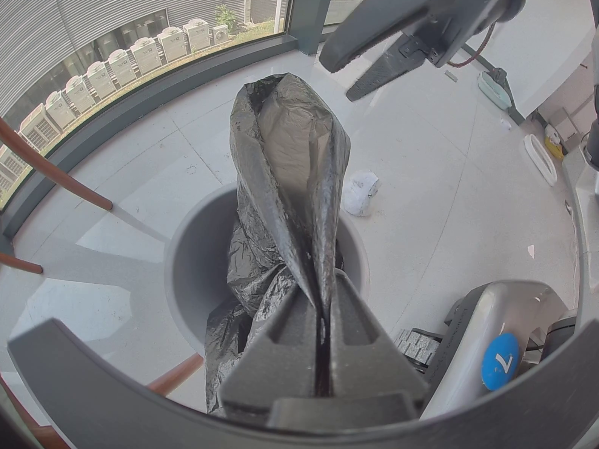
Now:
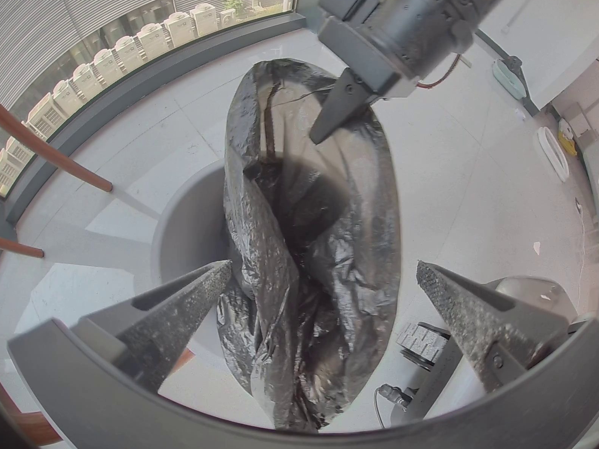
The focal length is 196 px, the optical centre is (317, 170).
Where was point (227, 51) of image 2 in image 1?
[222, 72]
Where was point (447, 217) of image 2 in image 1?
[436, 229]
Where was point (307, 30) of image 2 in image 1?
[299, 52]
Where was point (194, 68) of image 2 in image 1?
[191, 89]
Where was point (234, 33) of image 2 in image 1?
[229, 55]
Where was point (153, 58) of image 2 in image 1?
[148, 75]
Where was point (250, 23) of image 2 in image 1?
[245, 45]
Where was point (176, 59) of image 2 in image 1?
[173, 80]
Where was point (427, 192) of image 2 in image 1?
[416, 206]
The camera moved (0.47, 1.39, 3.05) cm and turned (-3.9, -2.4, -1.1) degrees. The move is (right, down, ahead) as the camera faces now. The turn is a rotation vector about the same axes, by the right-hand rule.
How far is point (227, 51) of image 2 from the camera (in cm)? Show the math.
In image 1: (222, 72)
Lens distortion: too large to triangulate
Depth ≈ 61.5 cm
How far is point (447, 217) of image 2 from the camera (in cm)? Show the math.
In image 1: (436, 229)
Lens distortion: too large to triangulate
Depth ≈ 50.8 cm
